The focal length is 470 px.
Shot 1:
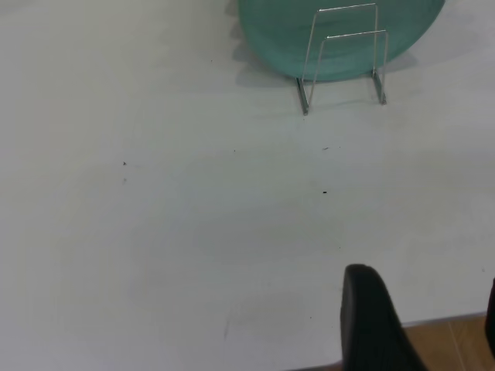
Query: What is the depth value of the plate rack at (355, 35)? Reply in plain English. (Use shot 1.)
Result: Measured from the camera, the plate rack at (355, 35) is 18.6 inches away.
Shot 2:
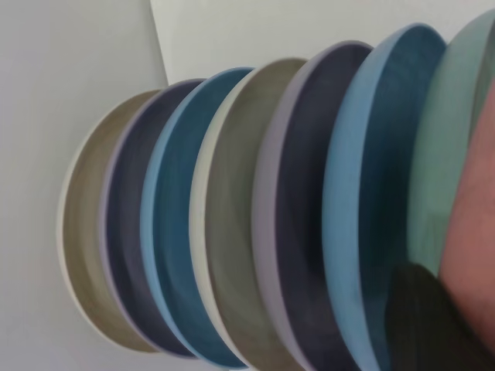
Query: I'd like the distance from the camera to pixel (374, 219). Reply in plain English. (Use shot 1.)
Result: Pixel (374, 219) appears at a camera distance of 17.8 inches.
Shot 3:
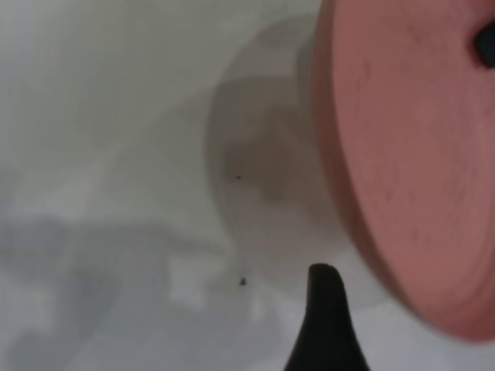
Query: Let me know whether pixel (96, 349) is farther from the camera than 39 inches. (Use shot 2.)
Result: no
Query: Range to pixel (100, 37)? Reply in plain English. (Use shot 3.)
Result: Pixel (100, 37) is at a depth of 11.4 inches.
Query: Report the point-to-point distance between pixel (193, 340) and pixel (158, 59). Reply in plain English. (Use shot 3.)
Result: The vector from pixel (193, 340) to pixel (158, 59) has a length of 6.8 inches.
